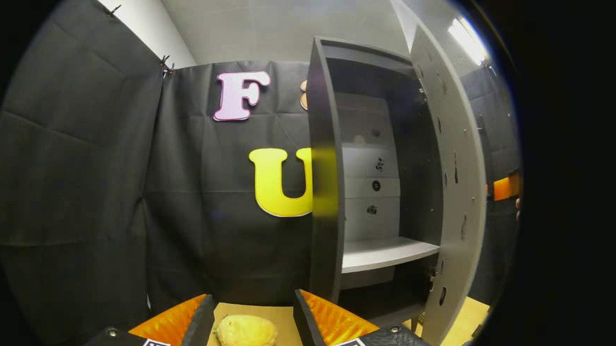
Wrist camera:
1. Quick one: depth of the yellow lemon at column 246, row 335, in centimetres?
45.5 centimetres
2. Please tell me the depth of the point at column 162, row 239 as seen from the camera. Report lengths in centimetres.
83.7 centimetres
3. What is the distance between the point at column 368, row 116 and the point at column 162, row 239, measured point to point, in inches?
44.4 inches
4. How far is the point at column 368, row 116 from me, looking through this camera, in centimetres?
89.9 centimetres
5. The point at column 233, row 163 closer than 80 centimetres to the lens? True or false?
false
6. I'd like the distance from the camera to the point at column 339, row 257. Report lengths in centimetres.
45.8 centimetres
